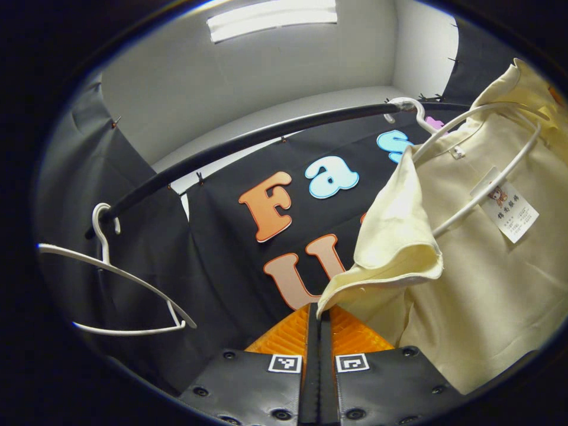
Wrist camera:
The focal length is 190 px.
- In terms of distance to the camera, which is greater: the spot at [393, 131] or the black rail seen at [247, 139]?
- The spot at [393, 131].
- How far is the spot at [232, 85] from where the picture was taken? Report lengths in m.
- 1.353 meters.
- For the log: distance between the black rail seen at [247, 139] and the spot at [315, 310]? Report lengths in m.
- 0.201 meters.
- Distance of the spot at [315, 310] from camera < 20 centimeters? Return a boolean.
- True
